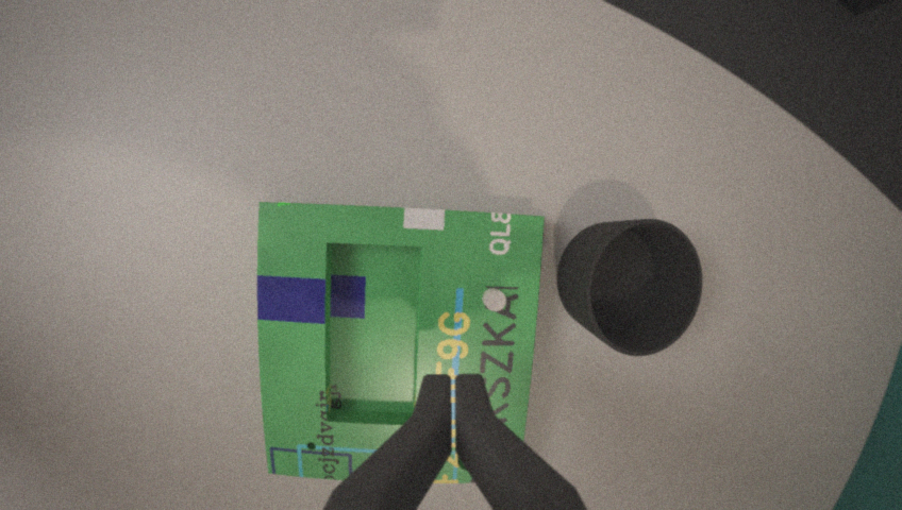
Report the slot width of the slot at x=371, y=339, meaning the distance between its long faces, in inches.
1.6 inches.
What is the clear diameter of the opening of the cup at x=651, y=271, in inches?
2.2 inches.
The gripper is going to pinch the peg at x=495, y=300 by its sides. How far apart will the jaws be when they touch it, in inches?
0.3 inches.
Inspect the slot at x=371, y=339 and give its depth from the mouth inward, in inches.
0.6 inches.
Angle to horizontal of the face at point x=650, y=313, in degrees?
87 deg.
